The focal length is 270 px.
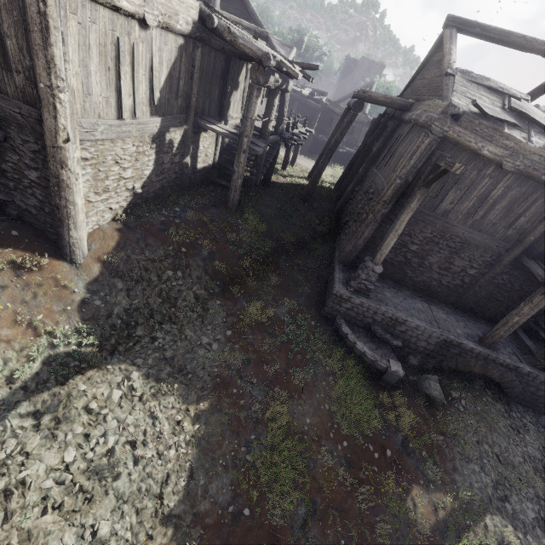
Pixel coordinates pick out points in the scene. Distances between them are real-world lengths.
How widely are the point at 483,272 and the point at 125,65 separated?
42.8 ft

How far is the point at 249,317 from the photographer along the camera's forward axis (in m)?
8.70

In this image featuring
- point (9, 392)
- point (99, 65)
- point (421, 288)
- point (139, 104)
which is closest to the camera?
point (9, 392)

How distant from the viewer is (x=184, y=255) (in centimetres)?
865

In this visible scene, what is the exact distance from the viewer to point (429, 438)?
309 inches

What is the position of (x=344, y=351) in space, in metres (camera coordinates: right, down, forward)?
(2.33, 2.55, 8.81)

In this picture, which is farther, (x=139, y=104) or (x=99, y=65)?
(x=139, y=104)

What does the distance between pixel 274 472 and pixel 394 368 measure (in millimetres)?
4495

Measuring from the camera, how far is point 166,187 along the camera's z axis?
962cm

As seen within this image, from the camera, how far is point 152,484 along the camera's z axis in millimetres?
5316

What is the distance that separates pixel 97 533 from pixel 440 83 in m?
15.1

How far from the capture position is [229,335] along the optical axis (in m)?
8.10

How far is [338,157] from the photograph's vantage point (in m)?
29.3

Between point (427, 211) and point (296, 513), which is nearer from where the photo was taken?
point (296, 513)

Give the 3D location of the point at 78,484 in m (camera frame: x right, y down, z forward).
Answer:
(-3.53, 3.87, 4.96)

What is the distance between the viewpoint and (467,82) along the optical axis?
8945mm

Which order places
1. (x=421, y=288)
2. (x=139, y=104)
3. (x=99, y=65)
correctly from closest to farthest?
(x=99, y=65), (x=139, y=104), (x=421, y=288)

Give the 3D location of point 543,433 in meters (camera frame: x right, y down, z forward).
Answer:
(9.10, 5.41, 9.14)

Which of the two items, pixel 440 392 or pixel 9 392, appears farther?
pixel 440 392

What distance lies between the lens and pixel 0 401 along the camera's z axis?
515 cm

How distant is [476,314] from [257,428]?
33.6 ft

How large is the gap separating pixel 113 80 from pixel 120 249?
13.1ft

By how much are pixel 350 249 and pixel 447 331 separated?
14.4ft
